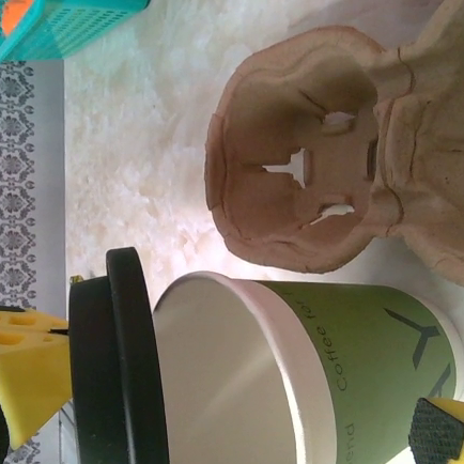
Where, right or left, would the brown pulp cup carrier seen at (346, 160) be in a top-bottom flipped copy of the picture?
Right
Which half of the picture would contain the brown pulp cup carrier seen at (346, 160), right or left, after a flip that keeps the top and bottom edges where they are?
Left
